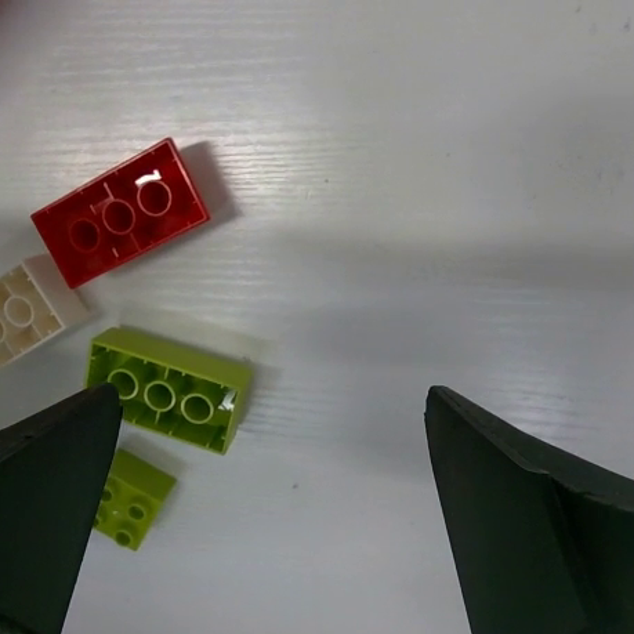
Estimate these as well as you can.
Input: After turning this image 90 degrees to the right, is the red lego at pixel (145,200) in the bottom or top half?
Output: top
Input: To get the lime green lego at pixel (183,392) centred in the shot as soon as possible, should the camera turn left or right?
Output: left
